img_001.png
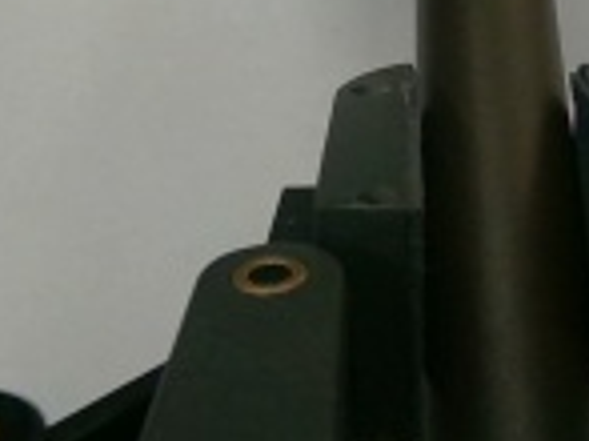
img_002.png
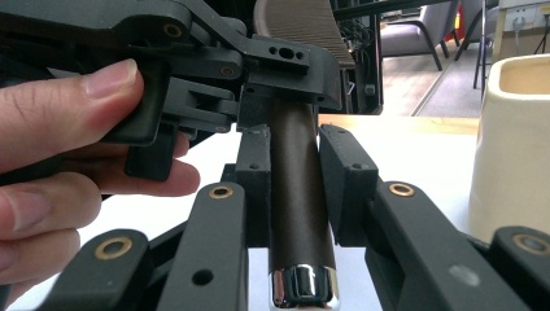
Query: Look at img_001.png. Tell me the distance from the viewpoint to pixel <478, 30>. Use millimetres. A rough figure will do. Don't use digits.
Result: Ninety-four millimetres
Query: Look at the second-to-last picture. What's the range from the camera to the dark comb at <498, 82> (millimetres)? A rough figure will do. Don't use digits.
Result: Ninety-one millimetres
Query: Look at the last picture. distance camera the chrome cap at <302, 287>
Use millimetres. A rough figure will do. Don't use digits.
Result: Sixty-nine millimetres
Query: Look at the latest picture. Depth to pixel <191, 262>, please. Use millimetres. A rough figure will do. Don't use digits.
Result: Fifty millimetres
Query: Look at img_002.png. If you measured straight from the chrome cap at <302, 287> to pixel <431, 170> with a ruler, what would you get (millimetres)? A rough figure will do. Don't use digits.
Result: Two hundred sixty-three millimetres
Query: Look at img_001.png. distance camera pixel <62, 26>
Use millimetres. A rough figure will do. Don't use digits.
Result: Two hundred forty-two millimetres
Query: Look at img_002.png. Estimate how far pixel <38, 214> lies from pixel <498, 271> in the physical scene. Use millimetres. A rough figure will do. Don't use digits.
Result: One hundred twenty-seven millimetres
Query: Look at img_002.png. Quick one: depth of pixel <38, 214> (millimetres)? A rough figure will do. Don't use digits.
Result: Ninety millimetres
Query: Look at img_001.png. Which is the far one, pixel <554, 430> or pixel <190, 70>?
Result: Pixel <190, 70>
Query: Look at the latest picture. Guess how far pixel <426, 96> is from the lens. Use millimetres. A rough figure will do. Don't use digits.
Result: Two thousand one hundred ninety-nine millimetres
